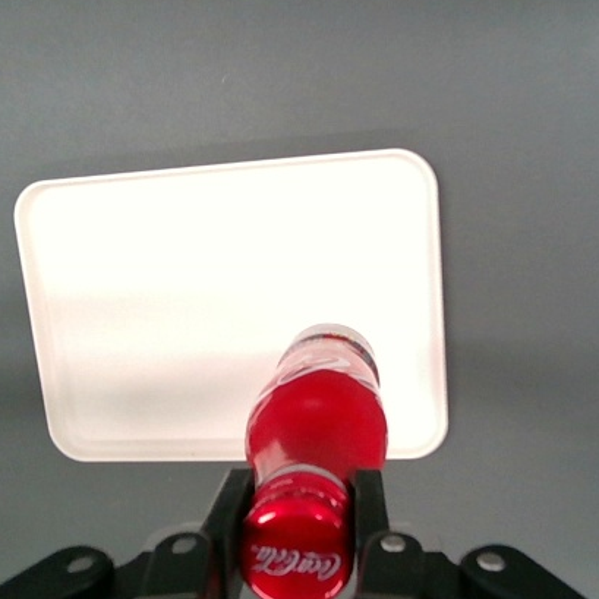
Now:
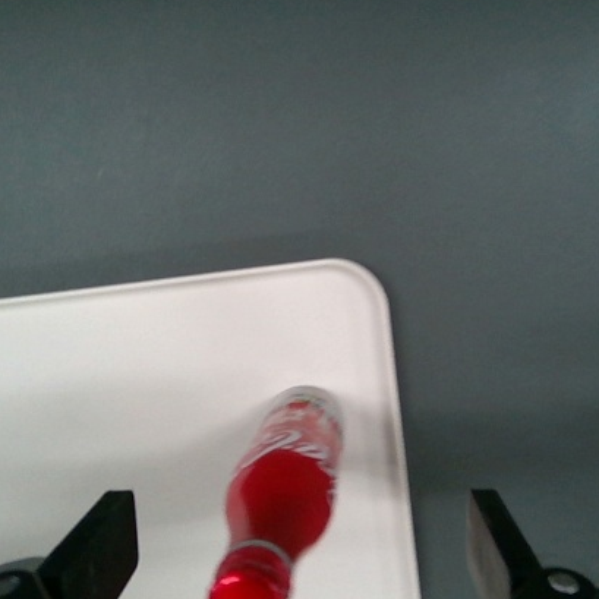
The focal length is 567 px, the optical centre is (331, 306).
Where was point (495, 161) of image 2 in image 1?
[528, 78]
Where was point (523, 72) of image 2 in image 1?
[555, 7]
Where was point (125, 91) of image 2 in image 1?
[245, 16]
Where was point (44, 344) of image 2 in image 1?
[173, 210]
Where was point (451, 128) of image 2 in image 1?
[495, 50]
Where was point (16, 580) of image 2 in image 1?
on the gripper
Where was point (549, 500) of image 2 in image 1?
[555, 352]
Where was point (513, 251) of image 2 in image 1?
[537, 150]
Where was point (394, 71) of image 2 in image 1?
[453, 4]
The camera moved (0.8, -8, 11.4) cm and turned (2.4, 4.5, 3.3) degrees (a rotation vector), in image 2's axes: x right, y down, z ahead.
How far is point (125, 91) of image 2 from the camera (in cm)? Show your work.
In image 1: (245, 16)
Lens distortion: small
Corrected for the turn = (245, 16) rotated by (-2.4, -4.5, -3.3) degrees = (185, 48)
Shift in x = 185 - 125 = 60 px
Pixels from centre = 185 - 331 = -146 px
Depth = (focal length * move right - pixels from centre * move ahead) / shift = (567 * 0.8 - (-146) * 11.4) / 60 = (453.6 - (-1664.4)) / 60 = 2118 / 60 = 35.3 cm
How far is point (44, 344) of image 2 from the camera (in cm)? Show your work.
In image 1: (173, 210)
Lens distortion: small
Corrected for the turn = (173, 210) rotated by (-2.4, -4.5, -3.3) degrees = (120, 243)
Shift in y = 243 - 344 = -101 px
Pixels from centre = 243 - 306 = -63 px
Depth = (focal length * move down - pixels from centre * move ahead) / shift = (567 * (-8) - (-63) * 11.4) / (-101) = (-4536 - (-718.2)) / (-101) = -3817.8 / (-101) = 37.8 cm
